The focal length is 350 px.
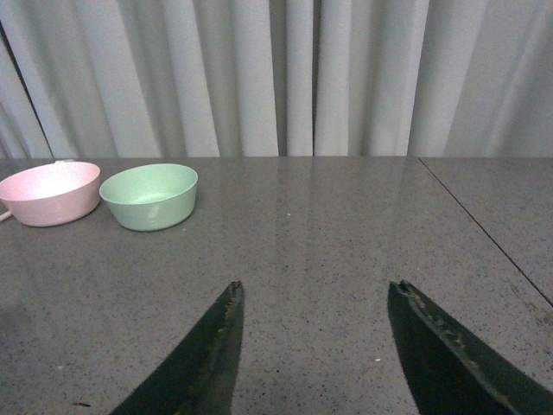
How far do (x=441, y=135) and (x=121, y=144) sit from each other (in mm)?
590

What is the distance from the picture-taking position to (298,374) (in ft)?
0.812

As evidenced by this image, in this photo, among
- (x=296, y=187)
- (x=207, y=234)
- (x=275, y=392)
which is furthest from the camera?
(x=296, y=187)

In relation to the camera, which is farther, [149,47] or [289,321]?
[149,47]

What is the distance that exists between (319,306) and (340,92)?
0.401 metres

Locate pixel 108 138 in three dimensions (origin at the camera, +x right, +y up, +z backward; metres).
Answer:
(-0.321, 0.139, -0.652)

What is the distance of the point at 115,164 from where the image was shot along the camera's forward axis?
62.4cm

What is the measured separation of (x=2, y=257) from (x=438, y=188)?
1.863 ft

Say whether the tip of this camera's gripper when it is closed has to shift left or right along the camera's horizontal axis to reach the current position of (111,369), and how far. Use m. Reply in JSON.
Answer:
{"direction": "left", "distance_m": 0.131}

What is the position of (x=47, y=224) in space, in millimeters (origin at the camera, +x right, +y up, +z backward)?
(-282, -16, -419)

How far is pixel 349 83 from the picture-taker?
58.1 cm

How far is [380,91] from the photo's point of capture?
0.588 metres

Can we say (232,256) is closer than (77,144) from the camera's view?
Yes

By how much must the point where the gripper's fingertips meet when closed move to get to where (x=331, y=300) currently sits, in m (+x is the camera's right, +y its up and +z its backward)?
(0.041, -0.058, -0.211)

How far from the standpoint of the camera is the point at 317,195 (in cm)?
49.3

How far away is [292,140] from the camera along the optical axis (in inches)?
24.64

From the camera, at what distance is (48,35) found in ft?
1.811

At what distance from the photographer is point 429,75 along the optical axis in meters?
0.576

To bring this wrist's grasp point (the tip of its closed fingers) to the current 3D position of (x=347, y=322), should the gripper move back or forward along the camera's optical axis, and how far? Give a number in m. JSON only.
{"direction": "forward", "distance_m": 0.188}

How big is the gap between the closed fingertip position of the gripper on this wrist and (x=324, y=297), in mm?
224

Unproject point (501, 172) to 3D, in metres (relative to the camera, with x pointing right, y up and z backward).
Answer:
(0.368, 0.064, -0.559)

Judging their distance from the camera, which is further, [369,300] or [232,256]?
[232,256]

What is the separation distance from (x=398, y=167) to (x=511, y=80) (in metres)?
0.249

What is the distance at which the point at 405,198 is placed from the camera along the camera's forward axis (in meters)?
0.486

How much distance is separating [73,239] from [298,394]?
1.040ft

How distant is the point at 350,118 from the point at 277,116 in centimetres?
13.1

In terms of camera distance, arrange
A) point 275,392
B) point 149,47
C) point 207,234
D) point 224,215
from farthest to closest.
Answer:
point 149,47 → point 224,215 → point 207,234 → point 275,392
